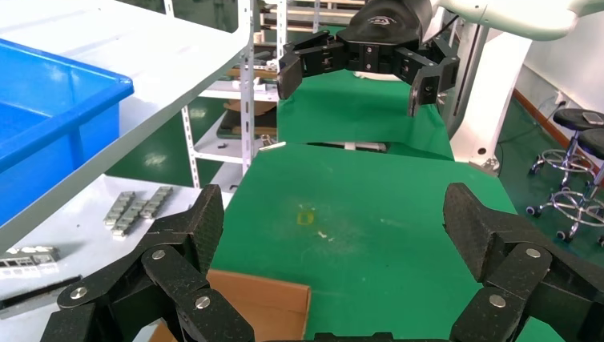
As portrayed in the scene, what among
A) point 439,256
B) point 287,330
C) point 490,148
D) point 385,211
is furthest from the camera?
point 490,148

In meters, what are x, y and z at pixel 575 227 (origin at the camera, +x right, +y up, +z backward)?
(1.553, -0.323, -1.930)

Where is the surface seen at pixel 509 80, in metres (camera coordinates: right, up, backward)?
(1.050, 0.457, -1.729)

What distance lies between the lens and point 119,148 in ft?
1.236

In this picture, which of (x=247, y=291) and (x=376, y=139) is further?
(x=376, y=139)

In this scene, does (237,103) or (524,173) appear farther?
(524,173)

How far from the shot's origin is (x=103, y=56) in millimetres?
538

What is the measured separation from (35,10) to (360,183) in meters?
0.708

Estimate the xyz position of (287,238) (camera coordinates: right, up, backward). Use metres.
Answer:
(-0.027, -0.125, -0.651)

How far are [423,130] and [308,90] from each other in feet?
1.631

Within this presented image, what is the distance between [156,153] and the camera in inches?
93.60

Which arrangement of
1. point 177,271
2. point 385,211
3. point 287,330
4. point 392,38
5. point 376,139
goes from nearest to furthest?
point 177,271 → point 392,38 → point 287,330 → point 385,211 → point 376,139

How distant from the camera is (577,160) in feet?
8.235

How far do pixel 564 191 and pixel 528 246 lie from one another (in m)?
2.572

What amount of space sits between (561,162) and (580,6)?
253.8 centimetres

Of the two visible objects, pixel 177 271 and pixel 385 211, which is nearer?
pixel 177 271

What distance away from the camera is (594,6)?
0.496m

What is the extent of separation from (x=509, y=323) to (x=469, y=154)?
2.138m

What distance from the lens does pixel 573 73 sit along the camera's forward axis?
9.473ft

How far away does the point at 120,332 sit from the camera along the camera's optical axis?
97mm

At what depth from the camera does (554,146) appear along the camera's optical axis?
2909 mm

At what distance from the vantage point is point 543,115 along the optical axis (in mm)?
3215

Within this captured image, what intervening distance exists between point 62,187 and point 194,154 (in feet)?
5.082
